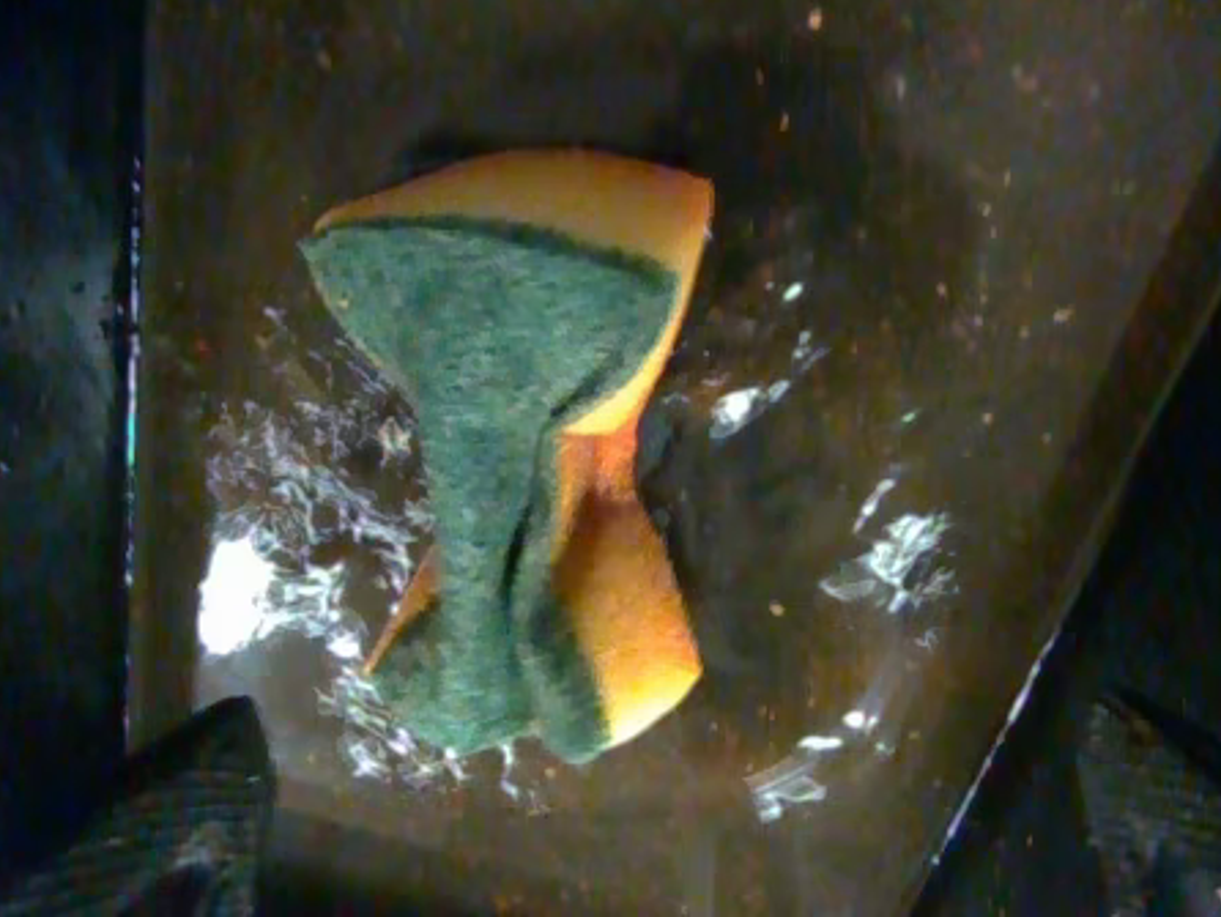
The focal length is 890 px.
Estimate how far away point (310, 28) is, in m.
0.132
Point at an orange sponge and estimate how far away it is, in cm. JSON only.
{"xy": [535, 453], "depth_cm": 12.5}
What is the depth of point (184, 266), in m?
0.147
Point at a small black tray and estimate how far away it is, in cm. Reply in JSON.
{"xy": [1008, 258], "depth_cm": 13.8}
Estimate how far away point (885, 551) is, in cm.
15.8
